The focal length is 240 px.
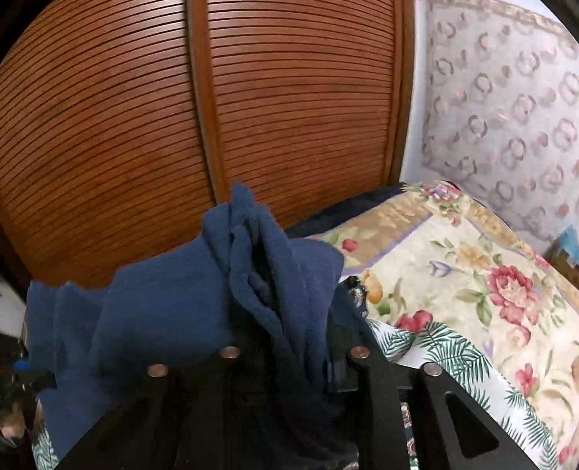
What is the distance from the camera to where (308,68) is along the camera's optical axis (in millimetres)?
584

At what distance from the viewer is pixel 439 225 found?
2.240 ft

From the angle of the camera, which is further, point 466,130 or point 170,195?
point 466,130

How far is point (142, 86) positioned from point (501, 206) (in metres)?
1.842

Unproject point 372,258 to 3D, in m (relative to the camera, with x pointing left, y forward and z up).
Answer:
(-0.202, 0.572, -0.056)

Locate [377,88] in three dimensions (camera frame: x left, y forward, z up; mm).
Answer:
(-319, 745, 547)

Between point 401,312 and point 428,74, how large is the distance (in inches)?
65.32

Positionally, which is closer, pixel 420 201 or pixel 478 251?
pixel 478 251

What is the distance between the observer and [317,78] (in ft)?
2.028

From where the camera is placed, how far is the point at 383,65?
0.688m

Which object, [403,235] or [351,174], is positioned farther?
[351,174]

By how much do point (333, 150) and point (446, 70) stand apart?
1215mm

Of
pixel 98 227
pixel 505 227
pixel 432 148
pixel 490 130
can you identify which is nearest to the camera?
pixel 98 227

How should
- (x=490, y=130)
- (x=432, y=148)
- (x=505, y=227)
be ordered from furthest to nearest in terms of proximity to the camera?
(x=432, y=148) → (x=490, y=130) → (x=505, y=227)

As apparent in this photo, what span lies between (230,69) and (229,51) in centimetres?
5.1

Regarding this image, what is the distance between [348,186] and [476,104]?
1.126 m

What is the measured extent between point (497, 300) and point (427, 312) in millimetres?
259

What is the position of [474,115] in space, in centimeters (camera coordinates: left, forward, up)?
(-115.7, 107.8, 78.4)

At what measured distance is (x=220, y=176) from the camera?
25.58 inches

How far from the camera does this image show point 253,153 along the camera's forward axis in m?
0.663

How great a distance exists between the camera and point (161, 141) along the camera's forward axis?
530mm

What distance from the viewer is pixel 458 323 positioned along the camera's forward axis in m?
0.431
